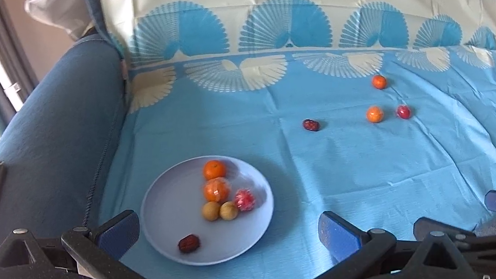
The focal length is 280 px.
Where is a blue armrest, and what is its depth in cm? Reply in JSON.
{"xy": [56, 150], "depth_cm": 36.8}
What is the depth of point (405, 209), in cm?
37.3
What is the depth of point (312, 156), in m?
0.484
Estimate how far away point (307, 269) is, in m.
0.336
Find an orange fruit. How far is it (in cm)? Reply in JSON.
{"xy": [215, 168], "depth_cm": 45.0}
